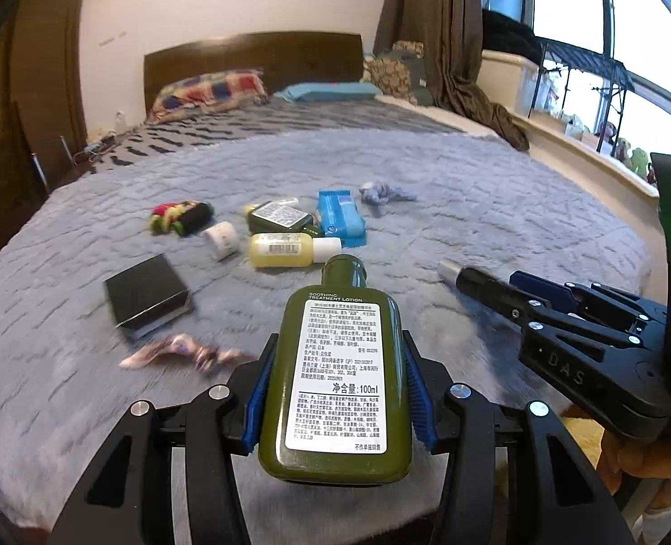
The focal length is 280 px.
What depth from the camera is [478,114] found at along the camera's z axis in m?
1.053

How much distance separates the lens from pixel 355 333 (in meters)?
0.100

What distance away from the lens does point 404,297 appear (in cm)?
22.0

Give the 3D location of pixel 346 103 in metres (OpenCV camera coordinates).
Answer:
(0.055, -0.883, 1.260)

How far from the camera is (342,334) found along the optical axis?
0.099 meters

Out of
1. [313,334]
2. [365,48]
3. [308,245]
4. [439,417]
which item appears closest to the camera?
[439,417]

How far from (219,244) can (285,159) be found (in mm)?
302

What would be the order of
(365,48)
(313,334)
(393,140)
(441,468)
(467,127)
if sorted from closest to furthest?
(313,334) → (441,468) → (393,140) → (467,127) → (365,48)

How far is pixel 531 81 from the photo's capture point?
86.6 cm

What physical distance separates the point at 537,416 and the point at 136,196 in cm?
54.4

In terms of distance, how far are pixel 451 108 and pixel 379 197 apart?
4.313ft

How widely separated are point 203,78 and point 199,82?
0.045 meters

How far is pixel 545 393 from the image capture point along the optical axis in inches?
6.03

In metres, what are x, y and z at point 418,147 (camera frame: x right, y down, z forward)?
(0.194, -0.291, 0.583)

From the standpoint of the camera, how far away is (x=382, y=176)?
1.371ft

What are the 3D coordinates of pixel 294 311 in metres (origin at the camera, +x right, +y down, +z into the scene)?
(-0.016, 0.015, 0.106)

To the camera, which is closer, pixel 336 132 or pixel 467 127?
pixel 336 132

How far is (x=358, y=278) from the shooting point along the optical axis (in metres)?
0.132

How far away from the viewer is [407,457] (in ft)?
0.227

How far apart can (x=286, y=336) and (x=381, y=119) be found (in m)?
1.039

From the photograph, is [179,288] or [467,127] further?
[467,127]

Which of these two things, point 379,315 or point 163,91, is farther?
point 163,91

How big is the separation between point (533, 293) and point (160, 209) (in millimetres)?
392
